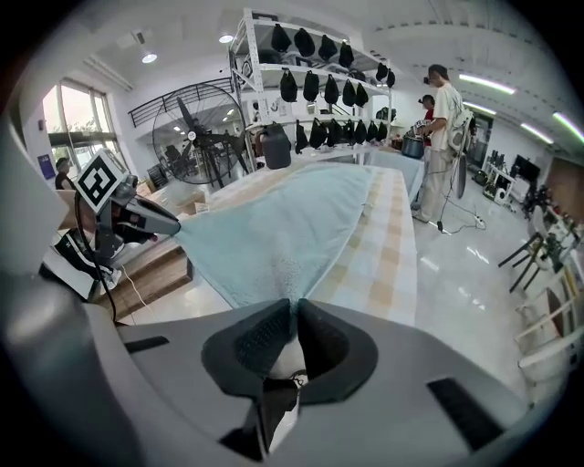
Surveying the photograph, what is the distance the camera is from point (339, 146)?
4.366ft

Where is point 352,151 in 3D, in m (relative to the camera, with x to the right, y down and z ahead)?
(0.688, -0.942, 1.423)

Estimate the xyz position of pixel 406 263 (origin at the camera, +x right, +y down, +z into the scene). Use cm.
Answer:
(18.2, 5.1, 18.4)

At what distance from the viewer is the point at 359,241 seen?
23.1 cm

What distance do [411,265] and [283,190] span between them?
0.35m

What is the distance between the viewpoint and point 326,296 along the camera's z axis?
165 mm

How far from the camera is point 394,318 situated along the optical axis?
0.13m

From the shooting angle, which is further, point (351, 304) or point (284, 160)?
point (284, 160)

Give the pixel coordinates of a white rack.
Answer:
[252,46]

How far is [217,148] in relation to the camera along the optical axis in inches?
37.06

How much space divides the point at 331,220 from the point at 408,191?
1.61 meters

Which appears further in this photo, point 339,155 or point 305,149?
point 339,155

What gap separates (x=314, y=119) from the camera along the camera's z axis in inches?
39.76

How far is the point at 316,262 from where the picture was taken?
0.627ft

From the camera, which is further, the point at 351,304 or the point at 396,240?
the point at 396,240

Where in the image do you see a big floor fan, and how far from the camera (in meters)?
(197,129), 0.763 meters

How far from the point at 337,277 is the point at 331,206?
16.1cm

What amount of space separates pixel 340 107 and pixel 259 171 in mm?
5339

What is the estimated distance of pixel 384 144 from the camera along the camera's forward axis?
1.60 m
